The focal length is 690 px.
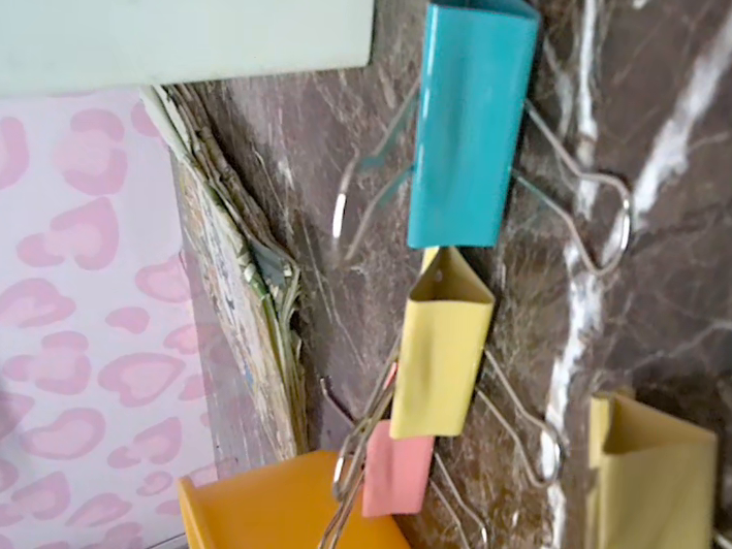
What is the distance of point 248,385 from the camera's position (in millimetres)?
534

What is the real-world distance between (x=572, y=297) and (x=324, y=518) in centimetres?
16.6

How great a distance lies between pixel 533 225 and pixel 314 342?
209 mm

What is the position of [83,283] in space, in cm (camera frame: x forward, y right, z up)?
(72.8, -24.1, -0.7)

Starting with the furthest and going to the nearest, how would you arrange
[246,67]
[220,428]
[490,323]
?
[220,428] → [246,67] → [490,323]

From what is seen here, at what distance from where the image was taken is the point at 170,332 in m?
0.796

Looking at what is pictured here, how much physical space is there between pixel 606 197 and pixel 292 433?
302mm

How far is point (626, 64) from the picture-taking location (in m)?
0.109

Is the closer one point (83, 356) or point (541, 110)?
point (541, 110)

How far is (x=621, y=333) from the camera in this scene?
12.5 cm

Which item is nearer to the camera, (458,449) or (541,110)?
(541,110)

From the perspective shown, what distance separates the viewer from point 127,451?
87.9 centimetres

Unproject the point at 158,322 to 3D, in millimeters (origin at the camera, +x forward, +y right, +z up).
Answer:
(782, -193, -45)

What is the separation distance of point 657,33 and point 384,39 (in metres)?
0.106

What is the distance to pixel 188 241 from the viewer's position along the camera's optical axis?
2.115 feet

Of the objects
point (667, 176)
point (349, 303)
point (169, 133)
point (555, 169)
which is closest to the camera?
point (667, 176)

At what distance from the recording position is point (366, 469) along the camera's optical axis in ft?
0.739

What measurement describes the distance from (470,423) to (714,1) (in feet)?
0.445

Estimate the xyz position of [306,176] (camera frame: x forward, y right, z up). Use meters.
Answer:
(0.292, -0.020, 0.036)

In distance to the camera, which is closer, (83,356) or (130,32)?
(130,32)

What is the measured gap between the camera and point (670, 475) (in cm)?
10.7

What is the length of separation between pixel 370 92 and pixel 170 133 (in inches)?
10.22

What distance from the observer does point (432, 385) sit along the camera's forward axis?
7.10 inches
